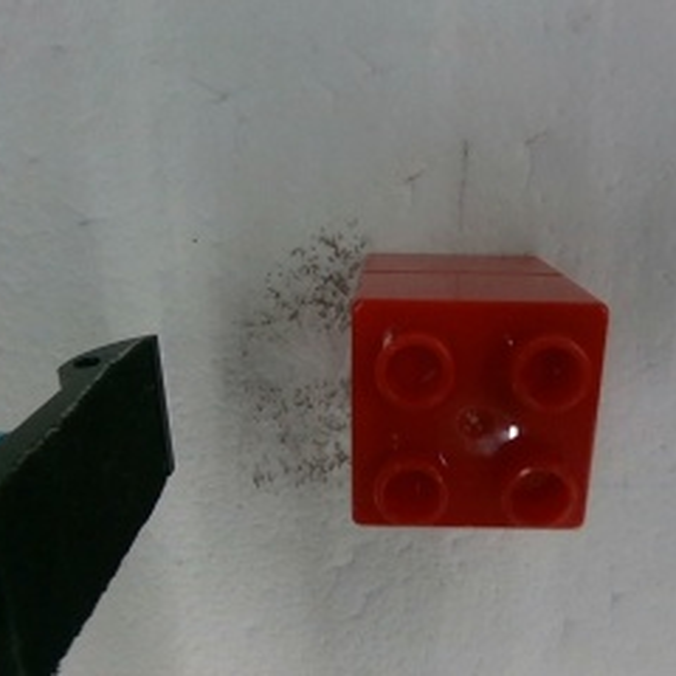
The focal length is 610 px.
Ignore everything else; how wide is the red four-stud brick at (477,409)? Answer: Just about 1.2 inches.
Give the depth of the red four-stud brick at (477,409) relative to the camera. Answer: Approximately 3.0 inches.
